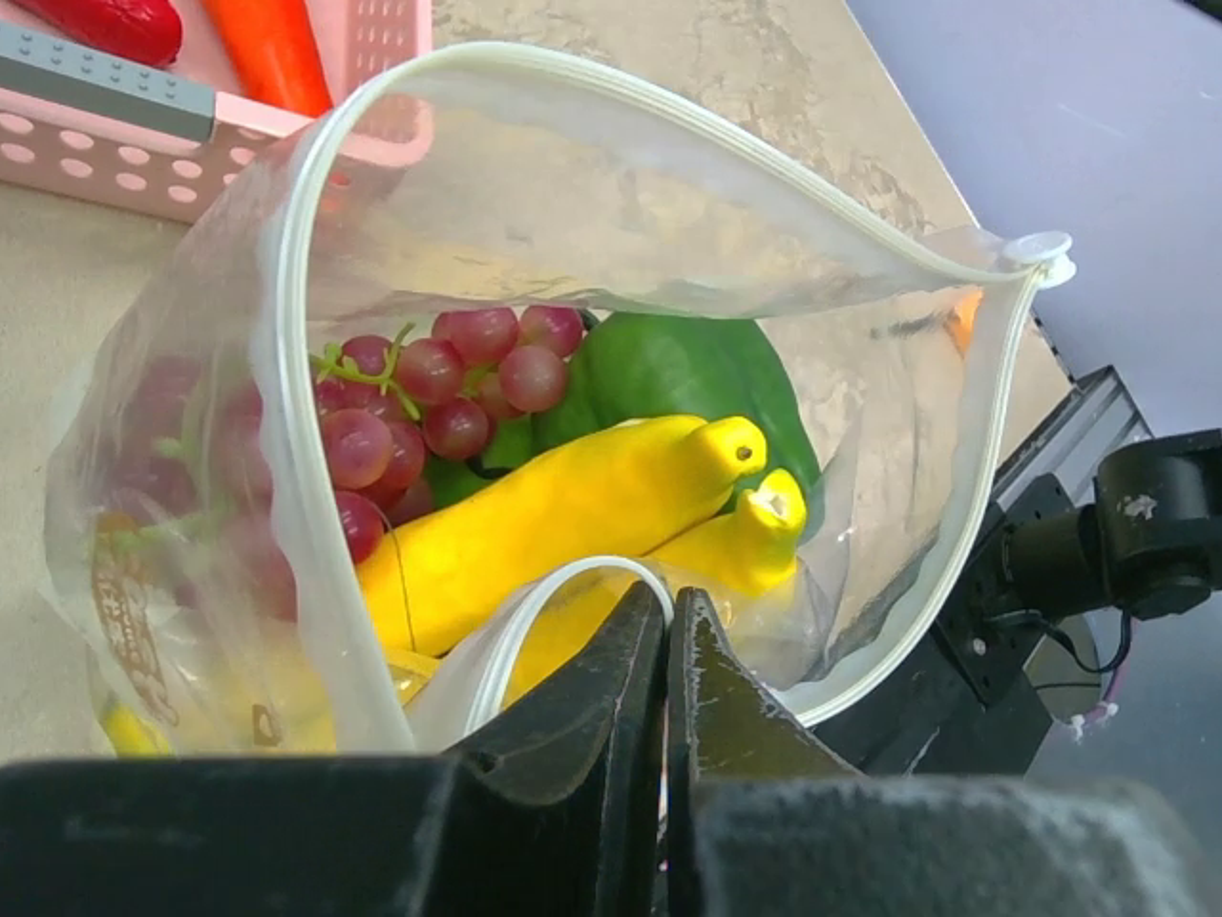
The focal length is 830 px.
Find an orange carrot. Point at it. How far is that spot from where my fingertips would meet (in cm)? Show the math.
Where the fingertips would meet: pixel (672, 598), depth ≈ 14.8 cm
Orange carrot: pixel (272, 46), depth ≈ 31.5 cm
Forward = object depth - fingertip depth = 31.5 - 14.8 = 16.7 cm
Right of the fingertips ≈ -16.3 cm
Down from the fingertips ≈ -18.4 cm
Straight-line distance = √(forward² + right² + down²) = √(16.7² + (-16.3)² + (-18.4)²) = 29.7 cm
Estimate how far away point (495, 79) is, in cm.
12.7
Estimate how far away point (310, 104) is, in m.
0.321
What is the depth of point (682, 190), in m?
0.161
